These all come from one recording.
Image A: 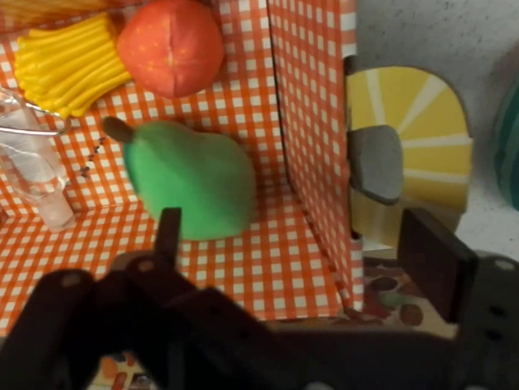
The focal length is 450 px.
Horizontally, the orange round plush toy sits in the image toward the left.
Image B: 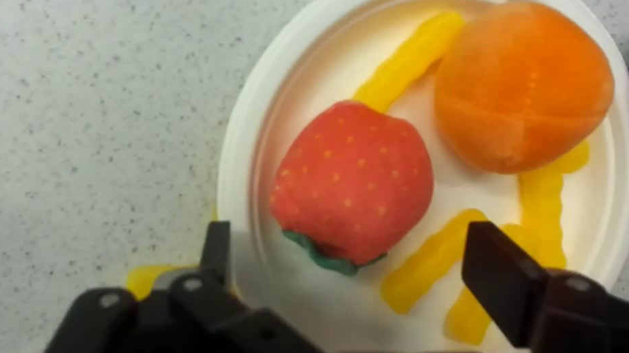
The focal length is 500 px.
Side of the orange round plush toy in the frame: right.
